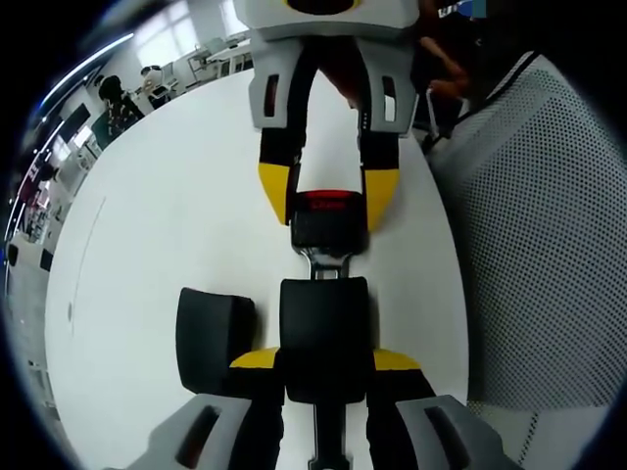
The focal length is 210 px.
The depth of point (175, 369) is 121 millimeters.
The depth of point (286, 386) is 100 millimeters.
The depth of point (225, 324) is 107 millimeters.
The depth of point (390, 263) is 146 millimeters.
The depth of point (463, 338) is 118 millimeters.
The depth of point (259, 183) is 186 millimeters.
